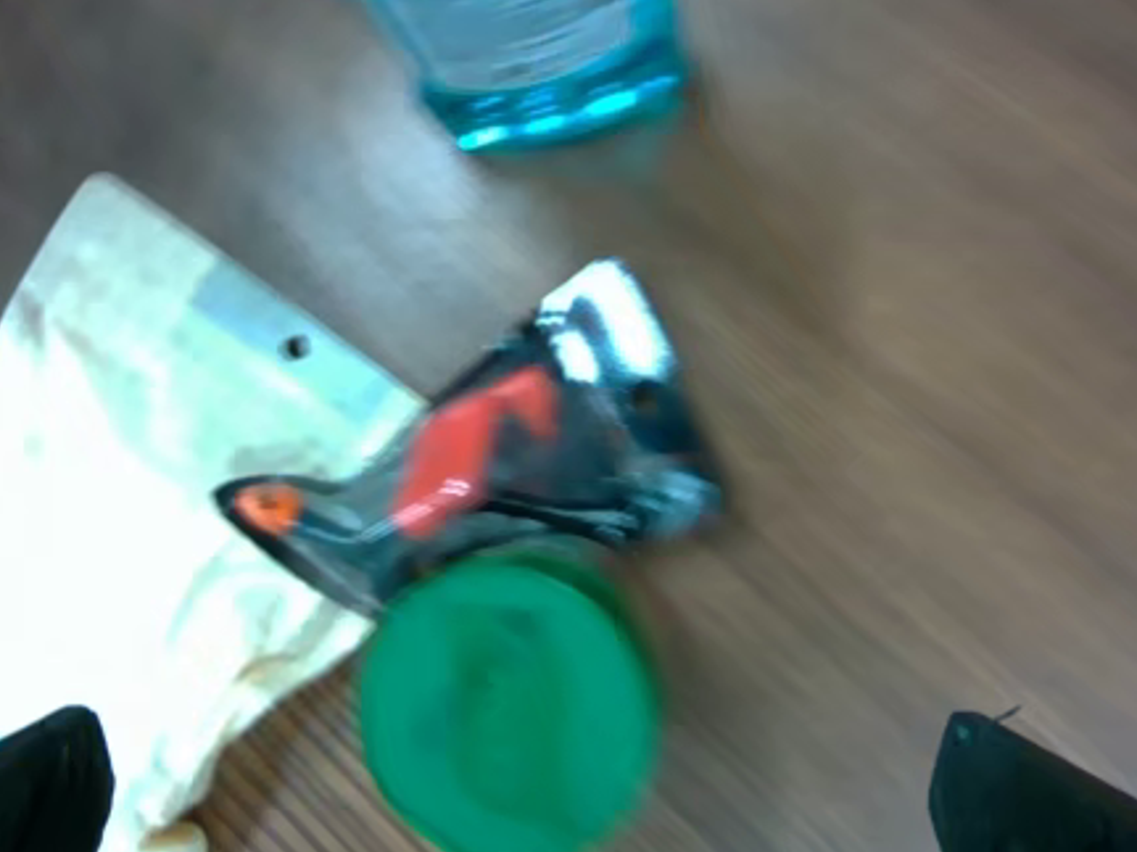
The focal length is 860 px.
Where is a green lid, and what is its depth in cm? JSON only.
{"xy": [510, 695], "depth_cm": 18.3}
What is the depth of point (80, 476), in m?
0.266
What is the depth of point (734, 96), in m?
0.258
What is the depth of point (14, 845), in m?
0.078
